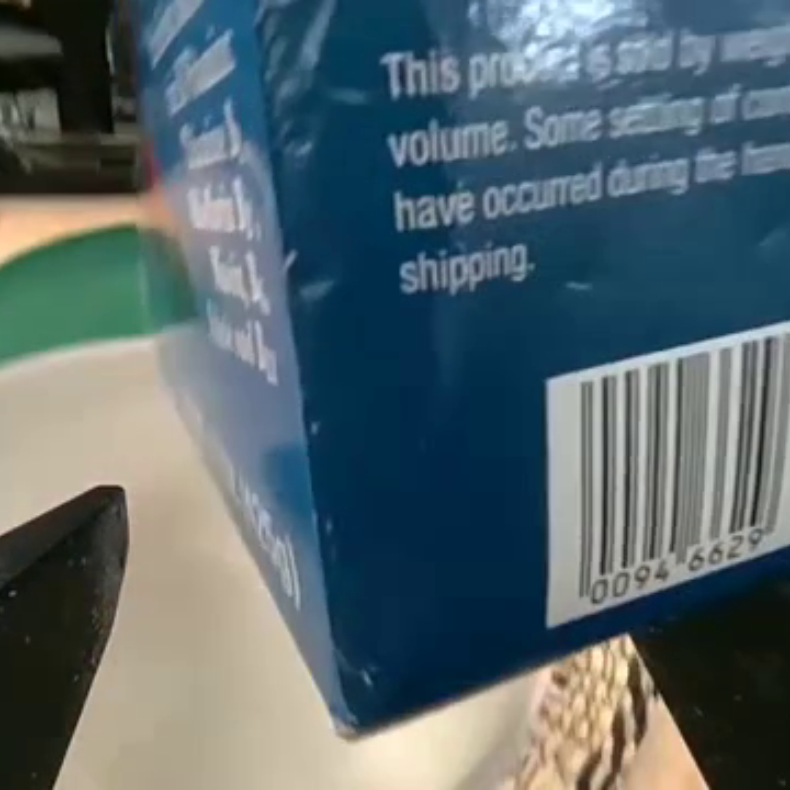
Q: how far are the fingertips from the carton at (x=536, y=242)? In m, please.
I estimate 0.062 m.
